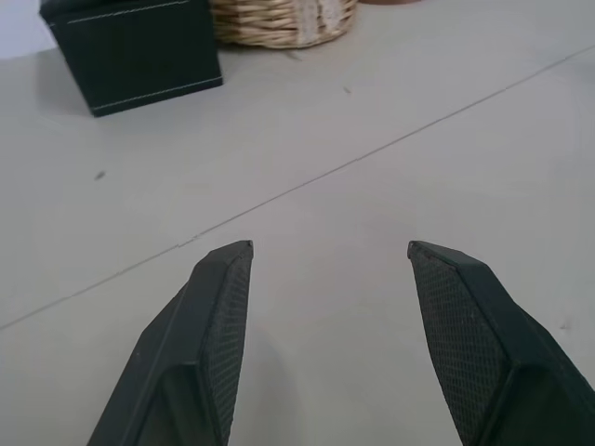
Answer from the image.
Q1. How much distance separates the camera from the spot at pixel [474, 370]?
A1. 67 mm

Q2. Give an estimate of the distance between the spot at pixel [474, 370] and the spot at pixel [462, 270].
A2. 19 mm

Q3. I want to know how far the spot at pixel [231, 301] is from the spot at pixel [459, 109].
A3. 280 mm

Q4. Checking: how far is the spot at pixel [489, 404] from my camera right now?
A4. 63 mm

Q5. What's nearer the camera in this picture, the spot at pixel [459, 109] or the spot at pixel [128, 261]?
A5. The spot at pixel [128, 261]

Q6. Estimate the camera's range to the spot at pixel [462, 270].
A6. 75 mm

Q7. Camera distance of the spot at pixel [231, 301]?
A7. 76 mm

